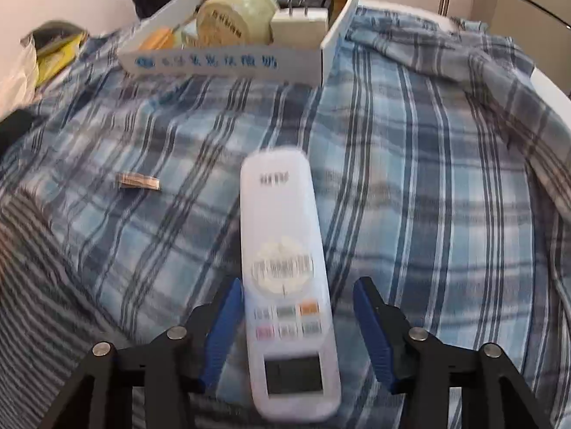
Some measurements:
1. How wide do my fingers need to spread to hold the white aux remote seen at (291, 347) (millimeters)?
About 36 mm, judging by the image.
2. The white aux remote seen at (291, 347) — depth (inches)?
Its depth is about 3.8 in.
